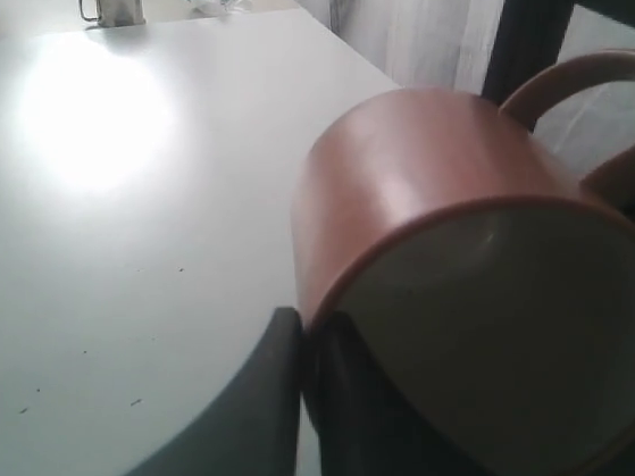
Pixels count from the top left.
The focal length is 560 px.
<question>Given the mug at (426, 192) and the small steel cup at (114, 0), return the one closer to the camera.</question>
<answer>The mug.</answer>
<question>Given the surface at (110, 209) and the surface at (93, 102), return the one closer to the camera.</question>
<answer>The surface at (110, 209).</answer>
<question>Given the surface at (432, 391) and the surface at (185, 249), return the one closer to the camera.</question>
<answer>The surface at (432, 391).</answer>
